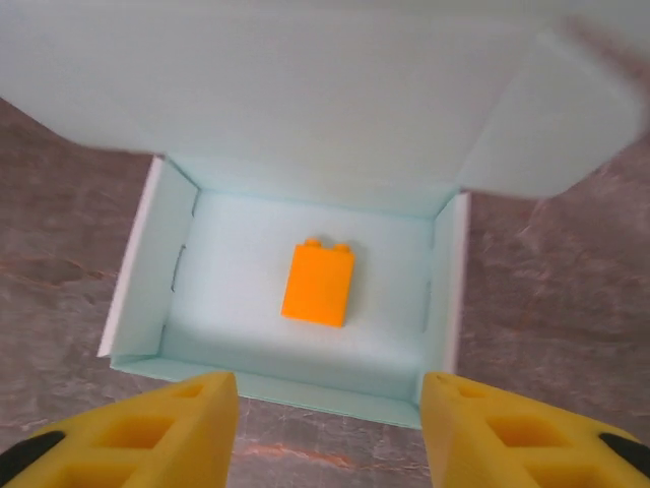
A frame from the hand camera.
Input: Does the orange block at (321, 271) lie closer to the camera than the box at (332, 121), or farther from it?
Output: Farther
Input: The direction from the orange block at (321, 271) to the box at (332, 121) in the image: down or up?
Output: Up
